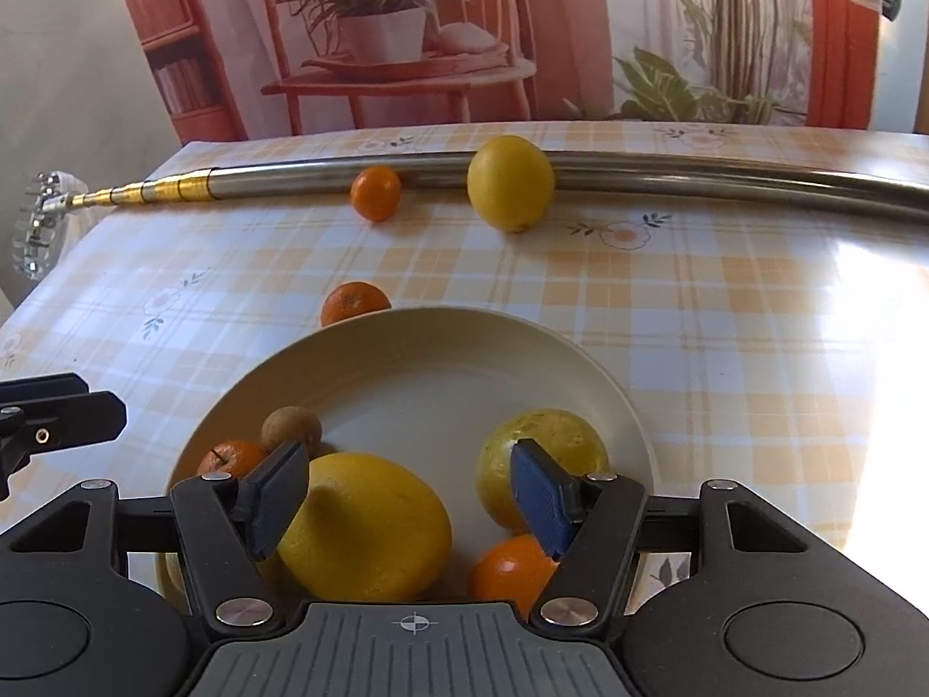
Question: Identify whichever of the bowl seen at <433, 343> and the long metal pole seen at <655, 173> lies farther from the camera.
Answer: the long metal pole

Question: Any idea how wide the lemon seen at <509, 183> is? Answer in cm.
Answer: approximately 5.6 centimetres

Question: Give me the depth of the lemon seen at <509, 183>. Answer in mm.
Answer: approximately 314 millimetres

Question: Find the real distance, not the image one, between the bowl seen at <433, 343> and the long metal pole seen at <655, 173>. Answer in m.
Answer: approximately 0.199 metres

